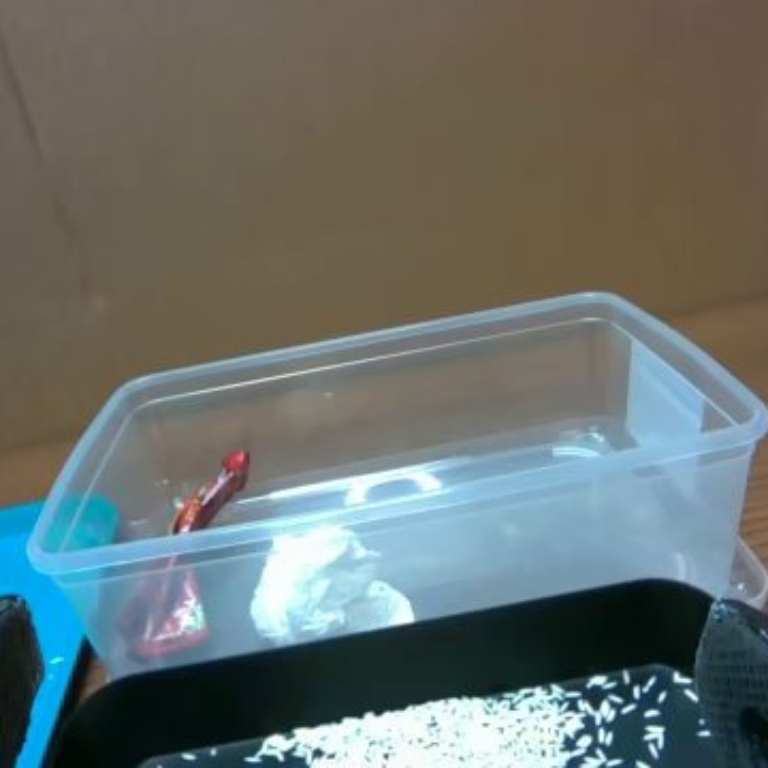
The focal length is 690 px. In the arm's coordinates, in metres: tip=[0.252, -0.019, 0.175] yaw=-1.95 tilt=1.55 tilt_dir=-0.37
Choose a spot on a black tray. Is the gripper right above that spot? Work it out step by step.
Black tray: pixel (500, 643)
Where the gripper would land: below the picture
Offset right in the picture ≈ 0.030 m
Offset up in the picture ≈ 0.147 m
Picture right, in the arm's axes = (cos(yaw), sin(yaw)) = (cos(-1.95), sin(-1.95)) = (-0.370, -0.929)
Picture up, in the arm's axes = (-sin(yaw), cos(yaw)) = (0.929, -0.370)
Move = offset right * picture right + offset up * picture up = 0.030 * (-0.370, -0.929) + 0.147 * (0.929, -0.370) = (0.125, -0.082) m
Target = tip + move = (0.252, -0.019) + (0.125, -0.082) = (0.377, -0.101) m
Length of the move = sqrt(0.125^2 + (-0.082)^2) = 0.149 m
Lined up (within 0.02 m)? 0.149 >= 0.02, so no
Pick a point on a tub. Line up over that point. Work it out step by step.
Tub: pixel (414, 406)
Where the gripper would land: below the picture
Offset right in the picture ≈ 0.006 m
Offset up in the picture ≈ 0.337 m
Picture right, in the arm's axes = (cos(yaw), sin(yaw)) = (cos(-1.95), sin(-1.95)) = (-0.370, -0.929)
Picture up, in the arm's axes = (-sin(yaw), cos(yaw)) = (0.929, -0.370)
Move = offset right * picture right + offset up * picture up = 0.006 * (-0.370, -0.929) + 0.337 * (0.929, -0.370) = (0.311, -0.130) m
Target = tip + move = (0.252, -0.019) + (0.311, -0.130) = (0.563, -0.149) m
Length of the move = sqrt(0.311^2 + (-0.130)^2) = 0.337 m
Already lined up (within 0.02 m)? 0.337 >= 0.02, so no
